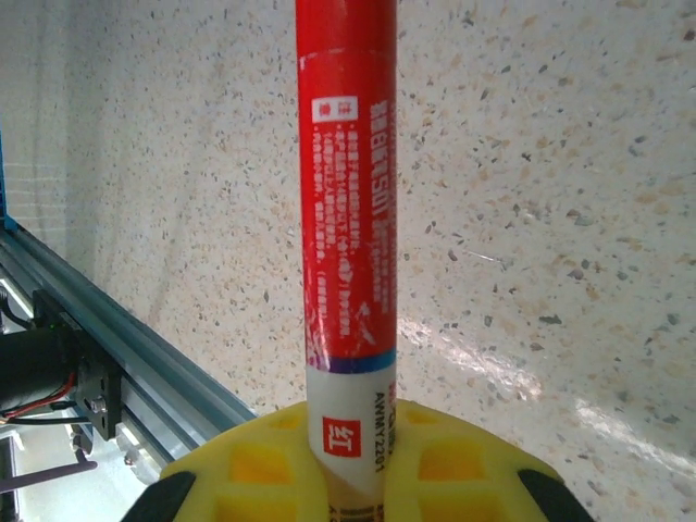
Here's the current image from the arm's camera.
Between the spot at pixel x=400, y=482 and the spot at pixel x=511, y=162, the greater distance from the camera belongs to the spot at pixel x=511, y=162.
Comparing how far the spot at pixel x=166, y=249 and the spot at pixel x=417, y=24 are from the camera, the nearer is the spot at pixel x=417, y=24.
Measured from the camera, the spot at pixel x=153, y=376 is 29.6 cm away.
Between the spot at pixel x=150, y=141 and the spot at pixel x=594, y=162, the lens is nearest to the spot at pixel x=594, y=162.
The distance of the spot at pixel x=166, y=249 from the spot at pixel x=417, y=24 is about 19.4 cm.
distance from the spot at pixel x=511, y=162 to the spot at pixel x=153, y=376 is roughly 27.6 cm
